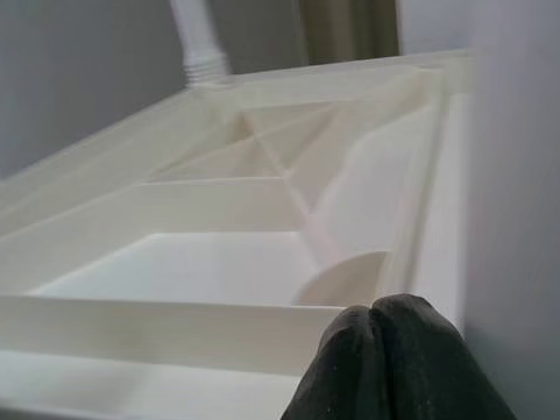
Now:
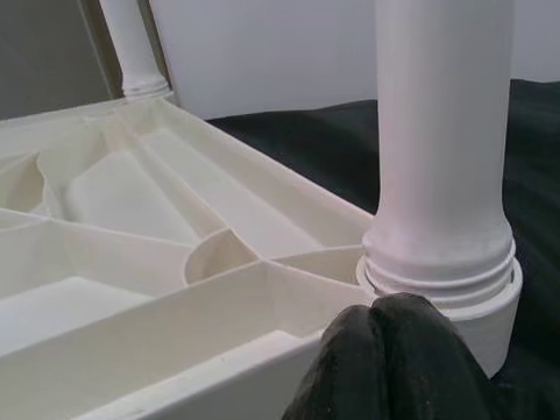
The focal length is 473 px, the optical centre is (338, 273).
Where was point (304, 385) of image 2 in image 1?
on the gripper
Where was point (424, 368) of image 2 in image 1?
on the gripper
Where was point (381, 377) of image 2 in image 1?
on the gripper
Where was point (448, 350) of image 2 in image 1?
on the gripper
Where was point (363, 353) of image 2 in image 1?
on the gripper
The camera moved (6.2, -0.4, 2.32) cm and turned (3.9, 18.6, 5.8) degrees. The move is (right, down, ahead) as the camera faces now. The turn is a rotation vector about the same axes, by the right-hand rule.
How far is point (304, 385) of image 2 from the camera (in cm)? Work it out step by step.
In image 1: it moves with the camera, so can't triangulate
Estimated depth: about 7.6 cm
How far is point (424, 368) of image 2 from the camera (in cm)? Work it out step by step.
In image 1: it moves with the camera, so can't triangulate
Estimated depth: about 6.6 cm
